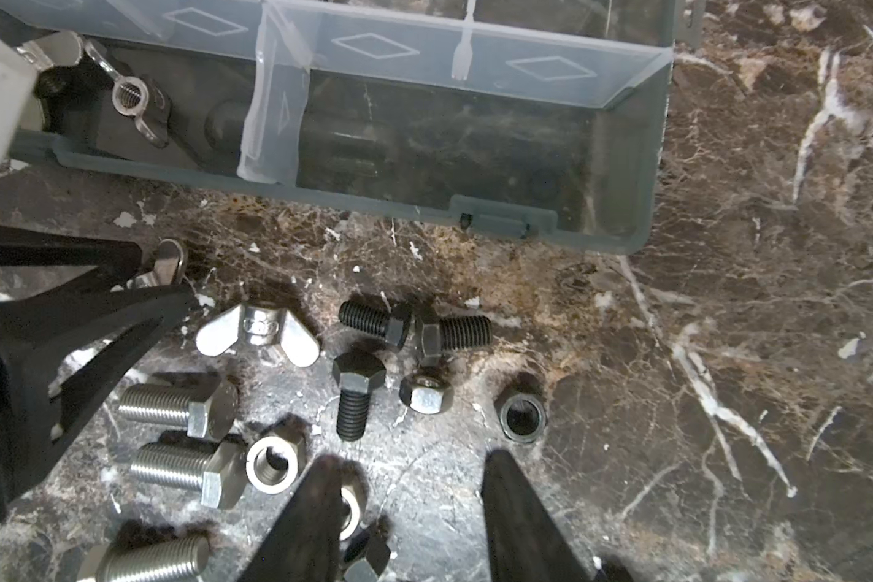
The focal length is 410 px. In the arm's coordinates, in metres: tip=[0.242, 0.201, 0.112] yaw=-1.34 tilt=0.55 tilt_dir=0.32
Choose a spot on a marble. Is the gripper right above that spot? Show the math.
Marble: at (767, 367)
Where the gripper would land: (425, 382)
Error right in the image: about 0.159 m
Error up in the image: about 0.005 m
Image right, in the arm's axes = (cos(yaw), sin(yaw)) = (cos(-1.34), sin(-1.34)) = (0.229, -0.973)
Image up, in the arm's axes = (-sin(yaw), cos(yaw)) = (0.973, 0.229)
Move = error right * image right + error up * image up = 0.159 * (0.229, -0.973) + 0.005 * (0.973, 0.229) = (0.041, -0.154) m
New position = tip + move = (0.242, 0.201) + (0.041, -0.154) = (0.283, 0.047) m
Distance to move = sqrt(0.041^2 + (-0.154)^2) = 0.159 m
Lined up (within 0.02 m)? 0.159 >= 0.02, so no
